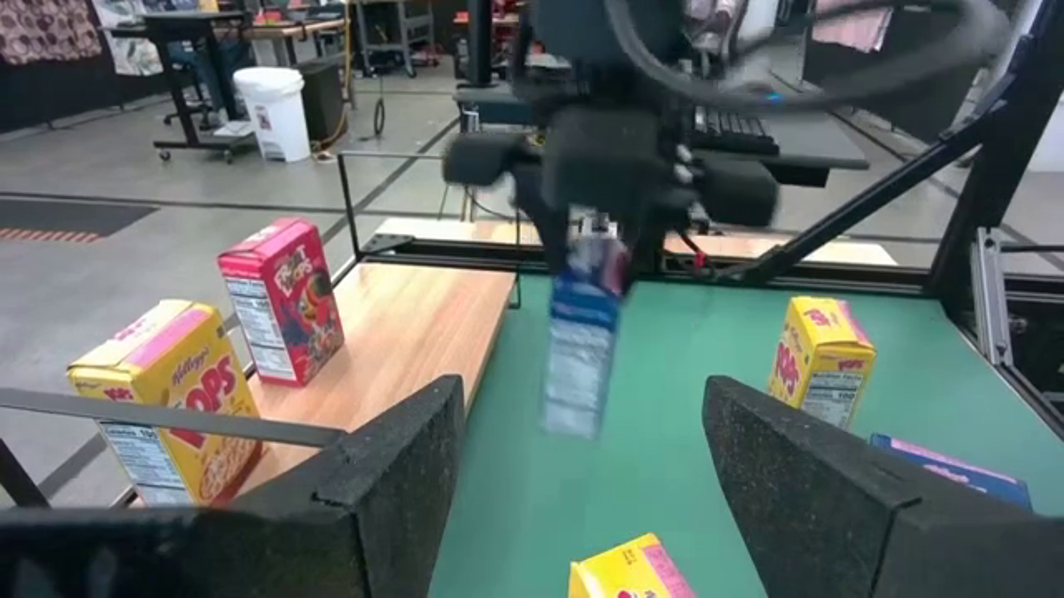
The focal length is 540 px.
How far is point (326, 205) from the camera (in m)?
3.148
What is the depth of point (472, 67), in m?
1.105
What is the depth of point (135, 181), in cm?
342.5
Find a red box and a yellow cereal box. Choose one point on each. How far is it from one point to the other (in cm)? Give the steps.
Red box: pixel (275, 271), depth ≈ 40.8 cm
Yellow cereal box: pixel (163, 364), depth ≈ 29.6 cm
Difference in the image plane ≈ 5.9 cm
Depth difference = 40.8 - 29.6 = 11.2 cm
Straight-line distance = √(difference in the image plane² + depth difference²) = √(5.9² + 11.2²) = 12.7 cm
